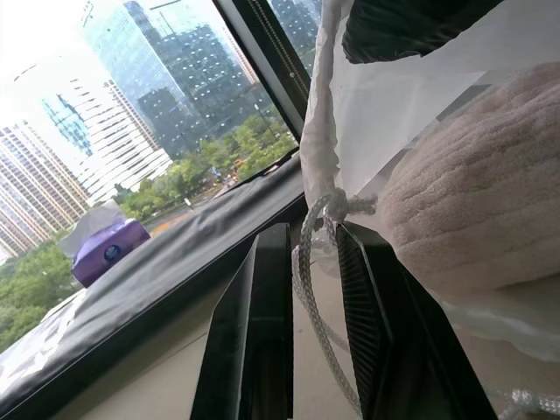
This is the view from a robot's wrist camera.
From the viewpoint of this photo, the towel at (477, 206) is 5 inches away.
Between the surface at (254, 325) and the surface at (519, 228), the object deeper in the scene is the surface at (519, 228).
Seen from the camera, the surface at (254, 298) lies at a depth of 3 inches.
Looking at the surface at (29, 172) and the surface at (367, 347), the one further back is the surface at (29, 172).
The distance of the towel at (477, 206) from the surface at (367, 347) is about 4 inches.
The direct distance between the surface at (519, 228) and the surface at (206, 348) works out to 5 inches.
